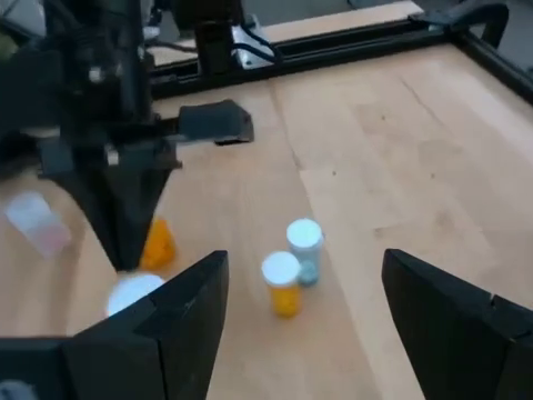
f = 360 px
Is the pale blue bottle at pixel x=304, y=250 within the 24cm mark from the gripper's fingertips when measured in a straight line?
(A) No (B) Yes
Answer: B
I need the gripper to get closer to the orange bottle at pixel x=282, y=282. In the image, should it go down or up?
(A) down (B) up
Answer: A
